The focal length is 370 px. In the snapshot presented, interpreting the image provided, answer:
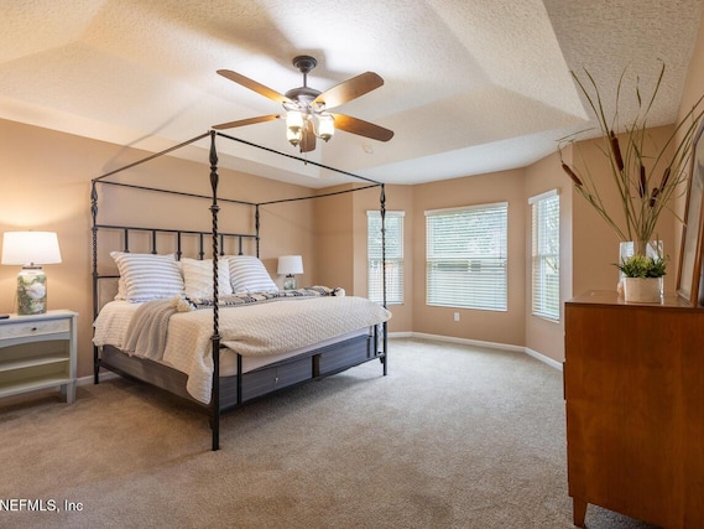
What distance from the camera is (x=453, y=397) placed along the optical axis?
3271 millimetres

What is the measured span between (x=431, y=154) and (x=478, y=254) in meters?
1.81

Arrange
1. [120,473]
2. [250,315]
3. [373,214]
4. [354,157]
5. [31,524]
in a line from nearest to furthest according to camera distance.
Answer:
[31,524] → [120,473] → [250,315] → [354,157] → [373,214]

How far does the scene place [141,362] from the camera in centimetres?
293

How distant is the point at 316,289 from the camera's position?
4079 mm

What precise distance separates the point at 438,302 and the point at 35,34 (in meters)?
5.17

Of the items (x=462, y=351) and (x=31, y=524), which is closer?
(x=31, y=524)

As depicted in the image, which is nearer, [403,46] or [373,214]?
[403,46]

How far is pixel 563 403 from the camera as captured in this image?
3145 millimetres

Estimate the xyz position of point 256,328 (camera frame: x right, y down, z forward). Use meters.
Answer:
(-0.66, 0.45, 2.55)

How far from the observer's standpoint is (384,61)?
114 inches

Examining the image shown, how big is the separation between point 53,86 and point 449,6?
3.03m

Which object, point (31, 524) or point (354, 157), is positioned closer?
point (31, 524)

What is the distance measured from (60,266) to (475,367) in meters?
4.39

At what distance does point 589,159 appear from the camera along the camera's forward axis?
3737 millimetres

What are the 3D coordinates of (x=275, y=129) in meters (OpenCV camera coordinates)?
(-0.91, -1.59, 4.33)

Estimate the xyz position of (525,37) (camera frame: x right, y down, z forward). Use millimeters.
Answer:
(1119, -1464, 2402)

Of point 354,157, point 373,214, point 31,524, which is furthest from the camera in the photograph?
point 373,214

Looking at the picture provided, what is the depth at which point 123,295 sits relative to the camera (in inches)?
138

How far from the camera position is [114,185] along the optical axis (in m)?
3.78

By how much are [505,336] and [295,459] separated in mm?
3732

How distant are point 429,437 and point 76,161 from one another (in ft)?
13.2

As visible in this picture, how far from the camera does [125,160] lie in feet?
12.8
